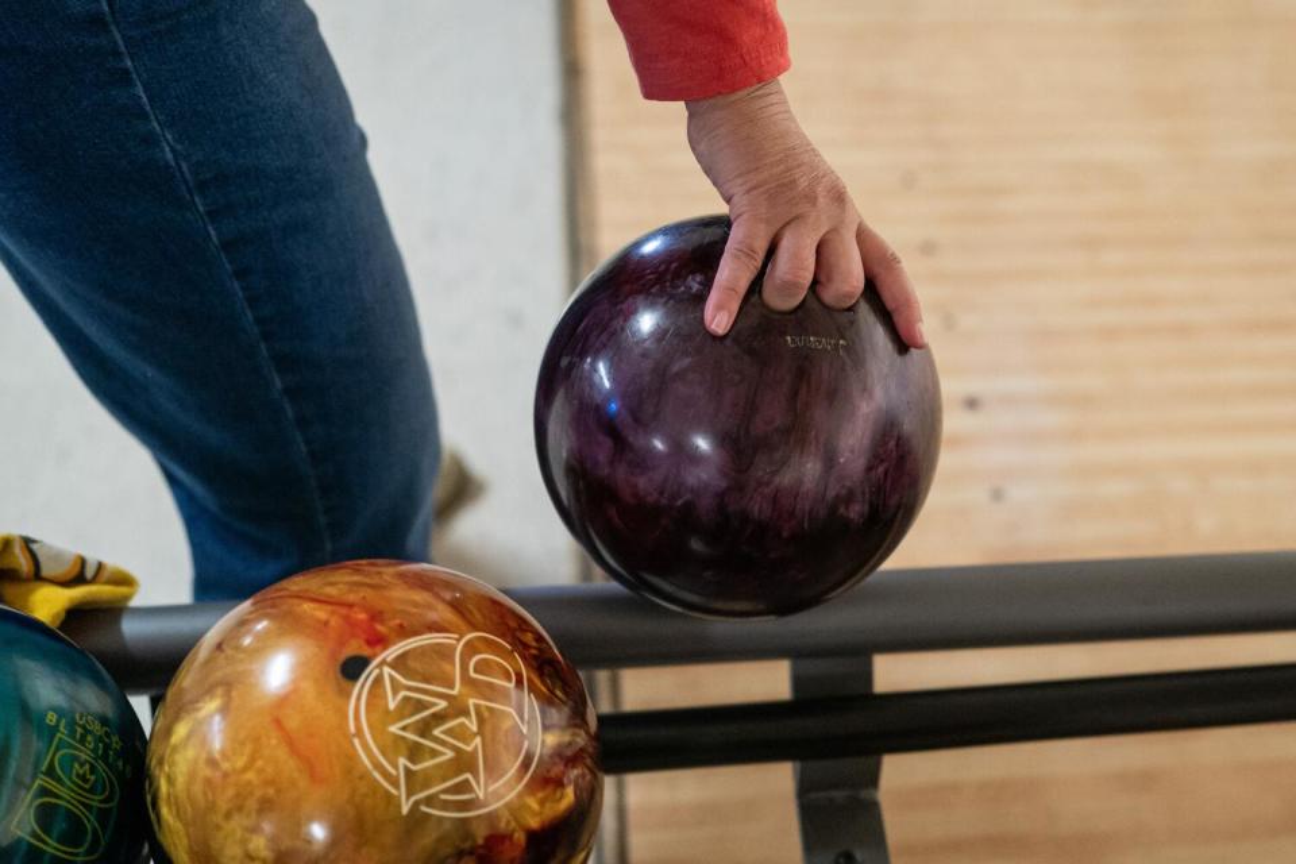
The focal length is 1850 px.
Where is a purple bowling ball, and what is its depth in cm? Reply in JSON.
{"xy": [729, 435], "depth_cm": 95.7}
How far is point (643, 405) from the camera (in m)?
0.973
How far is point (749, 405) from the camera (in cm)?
95.8
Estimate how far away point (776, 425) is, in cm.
95.7
